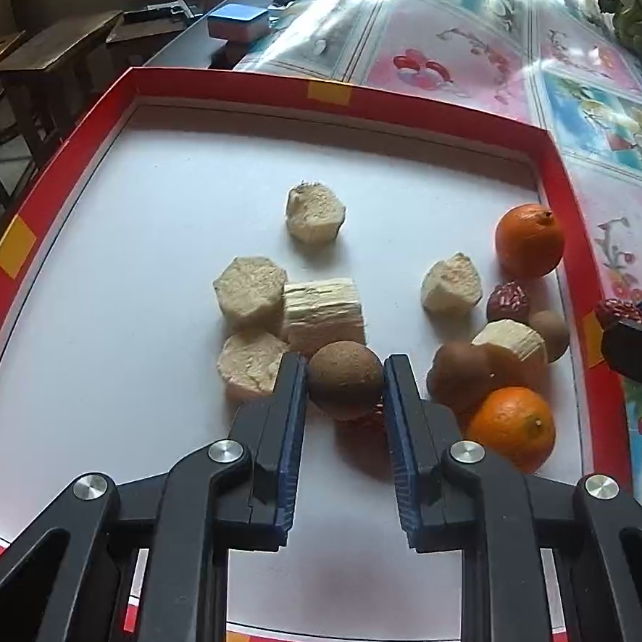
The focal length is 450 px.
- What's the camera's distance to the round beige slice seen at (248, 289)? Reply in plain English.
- Roughly 16.3 centimeters.
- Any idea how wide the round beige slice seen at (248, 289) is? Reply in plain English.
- 2.6 centimeters
